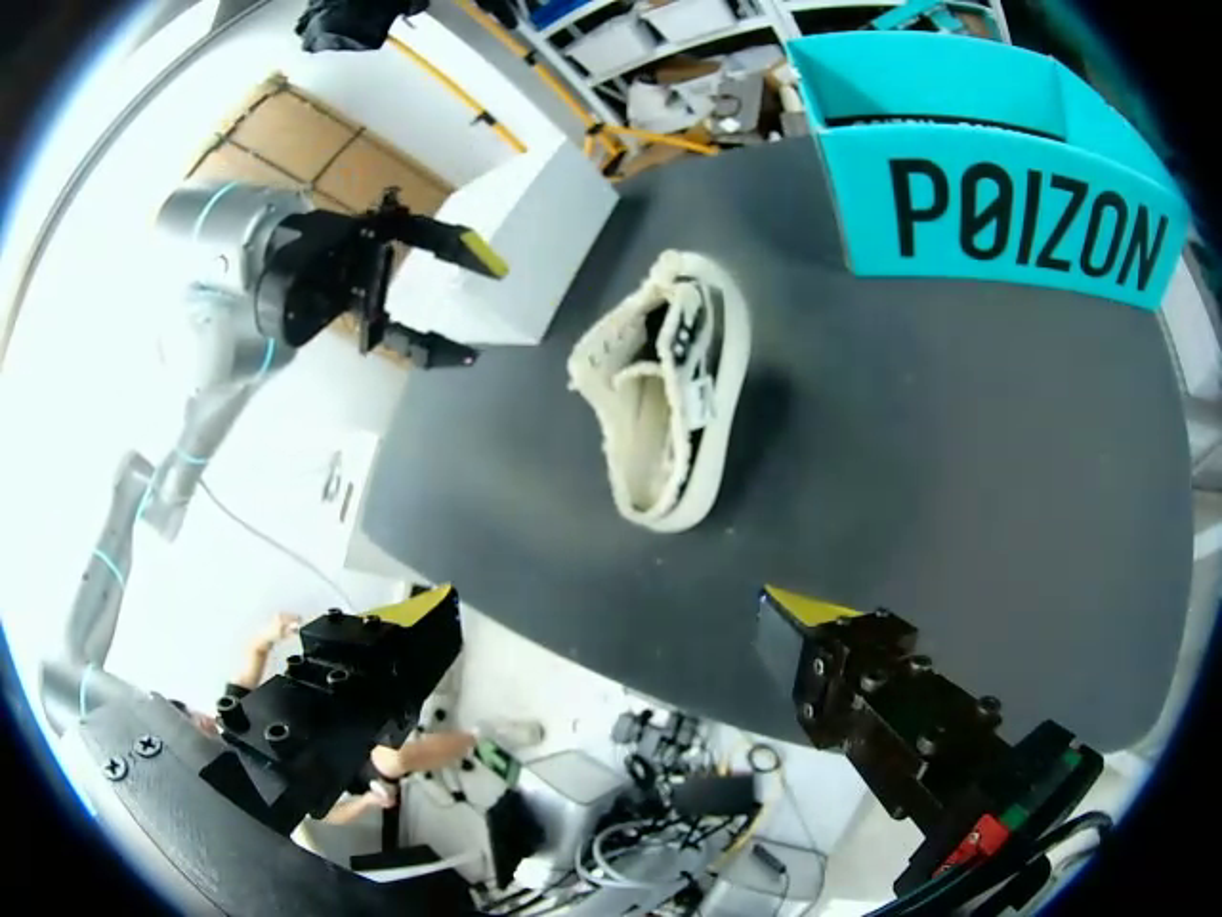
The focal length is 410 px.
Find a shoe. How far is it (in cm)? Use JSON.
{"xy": [659, 367], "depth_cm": 28.4}
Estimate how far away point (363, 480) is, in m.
1.08
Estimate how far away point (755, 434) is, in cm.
31.0
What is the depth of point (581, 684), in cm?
110.1
